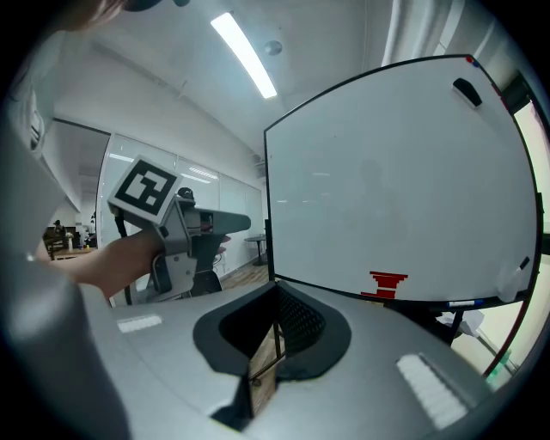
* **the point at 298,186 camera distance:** 59.5 centimeters
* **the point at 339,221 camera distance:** 46.7 centimeters
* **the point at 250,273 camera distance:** 271.2 centimeters
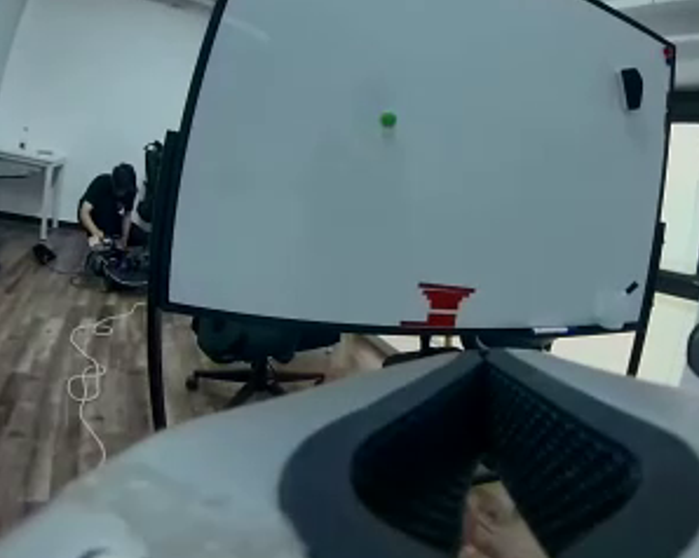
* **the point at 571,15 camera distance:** 60.0 centimeters
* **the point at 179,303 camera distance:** 74.9 centimeters
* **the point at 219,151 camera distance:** 66.6 centimeters
